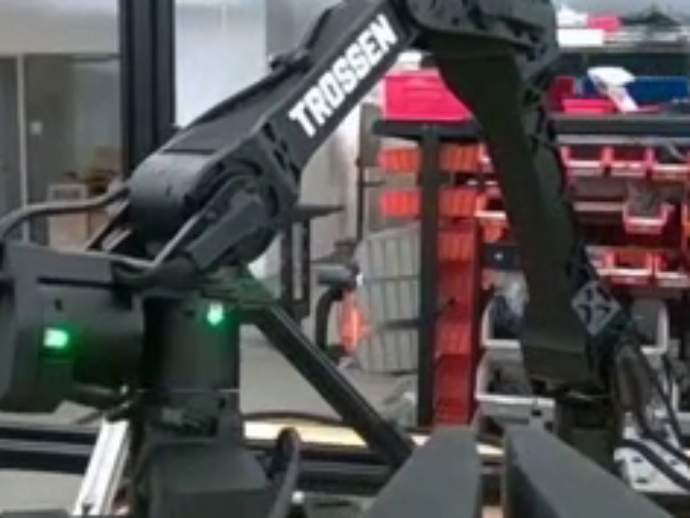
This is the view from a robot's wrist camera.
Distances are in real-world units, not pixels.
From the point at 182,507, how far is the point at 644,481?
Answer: 434 mm
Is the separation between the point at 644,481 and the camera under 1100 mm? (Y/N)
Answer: Y
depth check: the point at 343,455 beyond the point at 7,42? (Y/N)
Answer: N
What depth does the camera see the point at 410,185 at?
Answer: 2733 mm
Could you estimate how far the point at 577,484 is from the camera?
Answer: 84 mm
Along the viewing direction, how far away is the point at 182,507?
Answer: 426 mm
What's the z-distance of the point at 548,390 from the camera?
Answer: 734 mm
